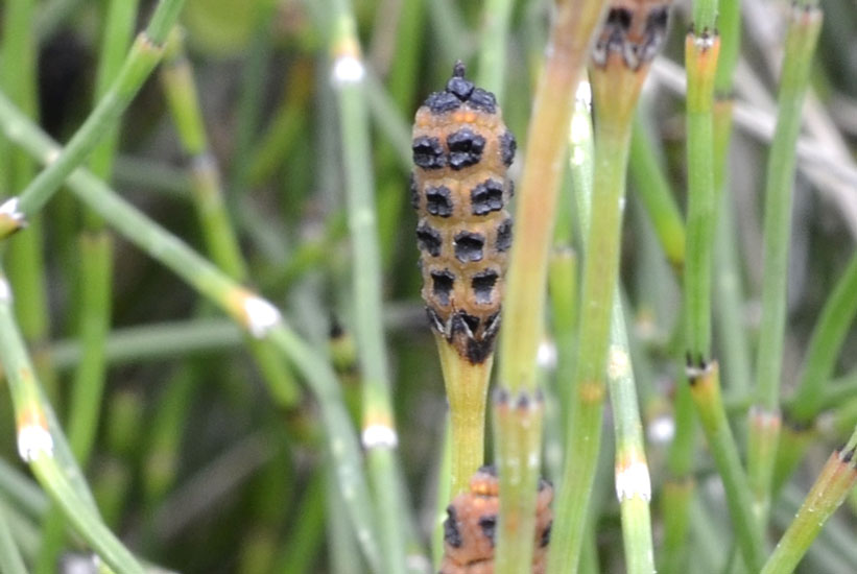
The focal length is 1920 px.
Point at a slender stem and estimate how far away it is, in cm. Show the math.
Pixel: (595, 300)
Endpoints: (570, 567), (620, 57)
Size in the image = √((620 - 570)² + (567 - 57)²) = 512 px
Actual size ≈ 1.9 cm
Depth = focal length × actual size / size in the image = 1920 × 1.9 / 512 = 7.1 cm
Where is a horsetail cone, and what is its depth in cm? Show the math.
Pixel: (462, 212)
Endpoints: (458, 62), (471, 362)
Size in the image = √((471 - 458)² + (362 - 62)²) = 300 px
Actual size ≈ 1.3 cm
Depth = focal length × actual size / size in the image = 1920 × 1.3 / 300 = 8.3 cm
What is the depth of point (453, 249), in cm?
8.0
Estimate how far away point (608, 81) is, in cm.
6.8
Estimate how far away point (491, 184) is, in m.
0.08
